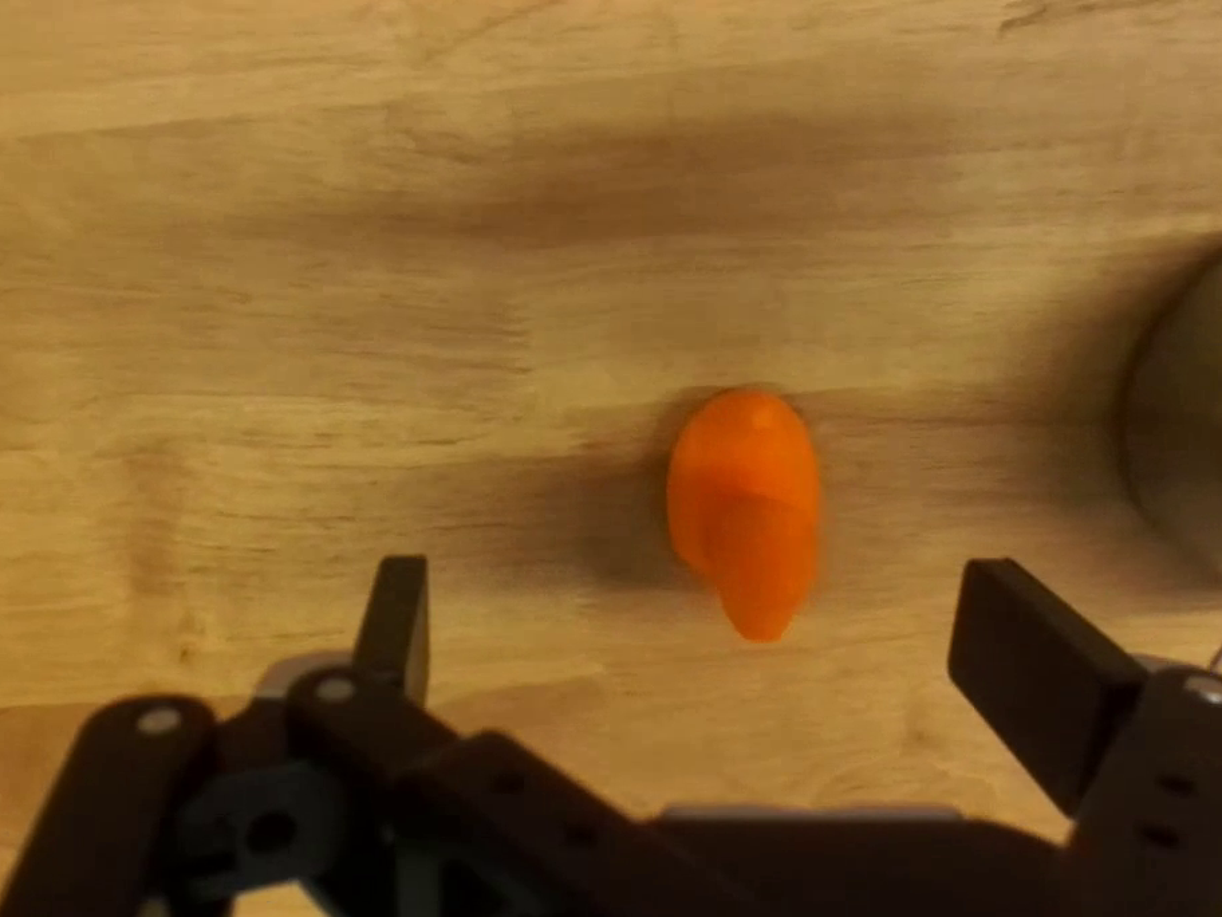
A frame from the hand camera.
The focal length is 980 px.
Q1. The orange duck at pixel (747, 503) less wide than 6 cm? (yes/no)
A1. Yes.

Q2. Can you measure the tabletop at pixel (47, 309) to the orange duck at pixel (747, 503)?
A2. 17.9 cm.

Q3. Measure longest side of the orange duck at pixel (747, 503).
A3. 5.9 cm.

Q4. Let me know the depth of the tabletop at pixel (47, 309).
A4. 24.8 cm.

